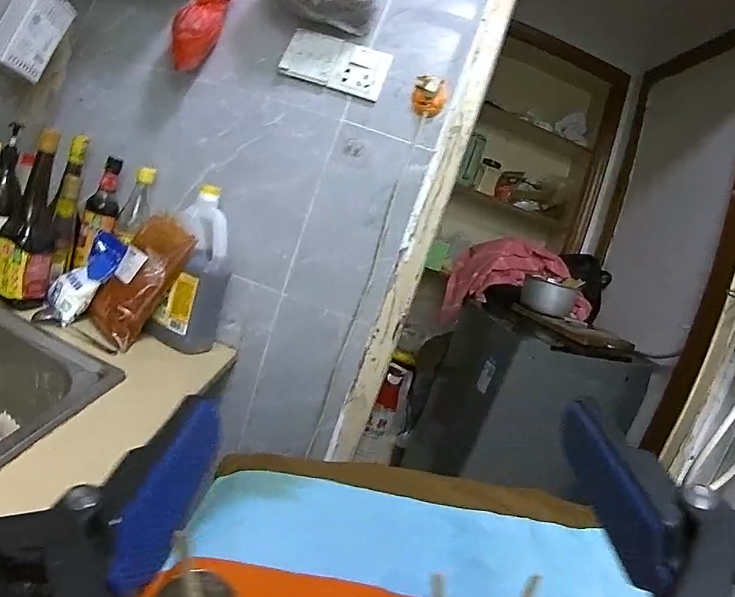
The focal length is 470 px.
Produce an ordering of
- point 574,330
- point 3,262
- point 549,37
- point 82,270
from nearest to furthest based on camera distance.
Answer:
point 3,262 → point 82,270 → point 574,330 → point 549,37

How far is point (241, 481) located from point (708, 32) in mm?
1917

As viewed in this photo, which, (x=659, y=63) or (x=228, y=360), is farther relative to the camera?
(x=659, y=63)

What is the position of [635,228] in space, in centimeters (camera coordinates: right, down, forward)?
(103.4, -26.2, 156.7)

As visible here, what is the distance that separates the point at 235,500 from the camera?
40.0 centimetres

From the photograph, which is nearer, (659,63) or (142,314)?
(142,314)

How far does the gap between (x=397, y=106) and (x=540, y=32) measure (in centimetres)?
159.4

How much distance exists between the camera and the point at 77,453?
36.6 cm

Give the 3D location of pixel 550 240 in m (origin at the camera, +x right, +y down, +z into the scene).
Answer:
(0.853, -0.266, 2.042)

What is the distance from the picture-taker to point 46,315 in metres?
0.572

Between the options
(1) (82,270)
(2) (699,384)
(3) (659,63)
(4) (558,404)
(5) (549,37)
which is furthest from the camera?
(5) (549,37)

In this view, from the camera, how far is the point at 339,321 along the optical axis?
0.766 m

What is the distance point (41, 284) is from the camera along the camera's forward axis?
58.2cm

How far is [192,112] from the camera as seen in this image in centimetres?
70.4

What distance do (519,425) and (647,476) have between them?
3.912 ft

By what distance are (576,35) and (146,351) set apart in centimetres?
214.1

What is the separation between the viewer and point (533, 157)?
200.2 centimetres

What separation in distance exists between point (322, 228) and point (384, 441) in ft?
4.043

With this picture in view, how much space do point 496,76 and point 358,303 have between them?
169.4 cm

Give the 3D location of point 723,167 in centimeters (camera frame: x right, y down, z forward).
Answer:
(108.8, -38.8, 107.4)

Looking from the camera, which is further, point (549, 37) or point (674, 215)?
point (549, 37)

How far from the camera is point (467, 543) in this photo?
1.395ft

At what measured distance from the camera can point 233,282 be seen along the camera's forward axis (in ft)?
2.472
